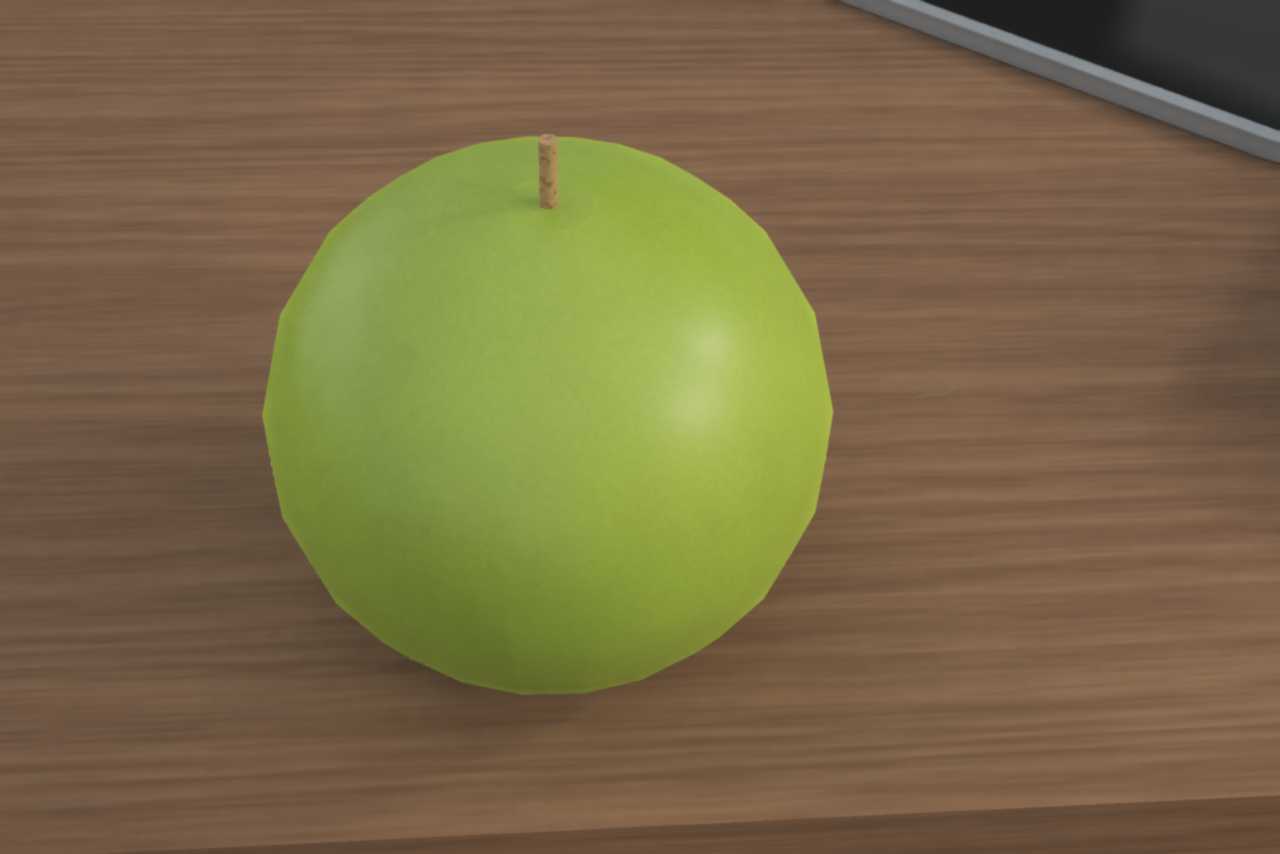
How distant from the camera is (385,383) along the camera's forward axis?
0.206 m

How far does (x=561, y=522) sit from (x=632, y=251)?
0.121ft

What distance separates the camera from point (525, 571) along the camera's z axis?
0.675 feet

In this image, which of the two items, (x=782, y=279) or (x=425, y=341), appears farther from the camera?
(x=782, y=279)

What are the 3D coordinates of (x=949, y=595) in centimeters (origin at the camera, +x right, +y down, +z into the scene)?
(5.2, 2.8, 26.9)

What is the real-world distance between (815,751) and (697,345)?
7.4cm

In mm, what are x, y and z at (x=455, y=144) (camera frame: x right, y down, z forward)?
(-41, -63, 359)

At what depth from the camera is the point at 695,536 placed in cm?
21.0

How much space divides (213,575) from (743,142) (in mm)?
161

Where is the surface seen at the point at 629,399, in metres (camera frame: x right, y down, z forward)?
(-0.001, -0.003, 0.203)

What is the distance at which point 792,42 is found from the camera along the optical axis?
0.395 m

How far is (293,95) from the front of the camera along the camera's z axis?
371 mm

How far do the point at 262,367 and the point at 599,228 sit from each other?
0.114m

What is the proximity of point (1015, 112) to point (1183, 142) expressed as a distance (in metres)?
0.038

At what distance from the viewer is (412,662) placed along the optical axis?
0.256 m

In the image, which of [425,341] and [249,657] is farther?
[249,657]

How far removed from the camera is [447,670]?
0.739 feet

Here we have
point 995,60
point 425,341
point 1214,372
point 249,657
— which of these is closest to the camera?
point 425,341

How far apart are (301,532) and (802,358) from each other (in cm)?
7.3

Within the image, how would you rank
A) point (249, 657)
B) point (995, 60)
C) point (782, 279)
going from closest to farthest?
point (782, 279) < point (249, 657) < point (995, 60)

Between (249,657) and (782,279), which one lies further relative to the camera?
(249,657)

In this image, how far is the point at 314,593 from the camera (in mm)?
265

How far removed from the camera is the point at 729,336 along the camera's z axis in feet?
0.692
